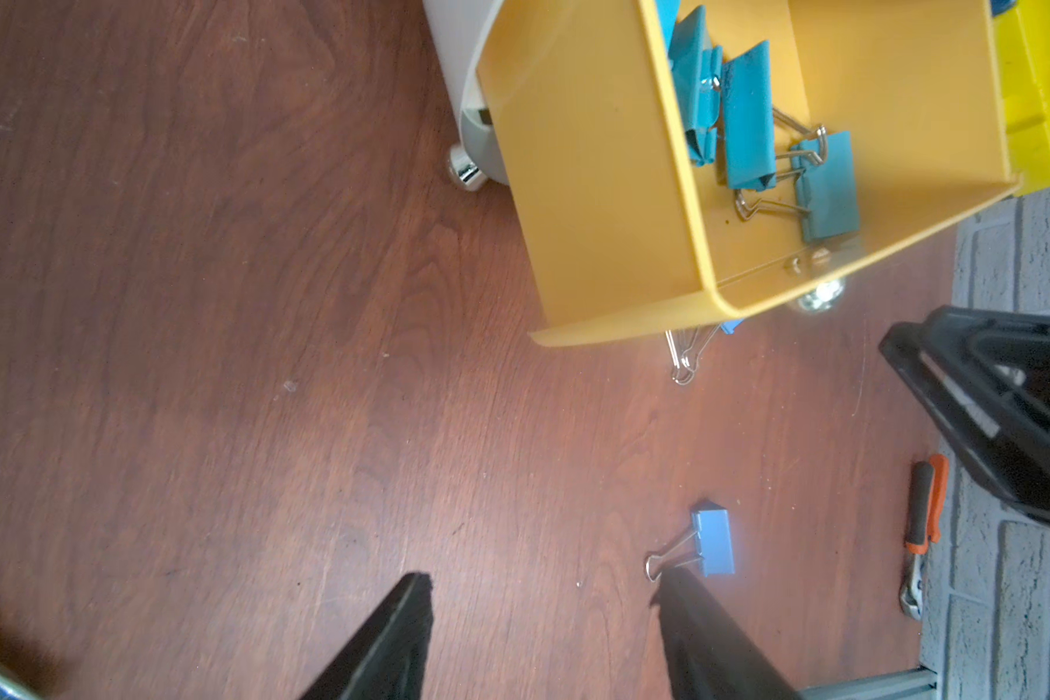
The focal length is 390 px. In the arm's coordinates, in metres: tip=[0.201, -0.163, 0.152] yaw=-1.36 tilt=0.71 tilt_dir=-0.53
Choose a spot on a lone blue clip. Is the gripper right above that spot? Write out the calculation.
Lone blue clip: pixel (714, 542)
Going straight down, the gripper lands at: (422, 464)
Error right in the picture ~ 0.227 m
Error up in the picture ~ -0.082 m
Picture right, in the arm's axes = (cos(yaw), sin(yaw)) = (cos(-1.36), sin(-1.36)) = (0.209, -0.978)
Picture up, in the arm's axes = (-sin(yaw), cos(yaw)) = (0.978, 0.209)
Move = error right * picture right + error up * picture up = 0.227 * (0.209, -0.978) + (-0.082) * (0.978, 0.209) = (-0.033, -0.239) m
Target = tip + move = (0.201, -0.163) + (-0.033, -0.239) = (0.168, -0.402) m
Length of the move = sqrt((-0.033)**2 + (-0.239)**2) = 0.241 m
Lined up (within 0.02 m)? 0.241 >= 0.02, so no
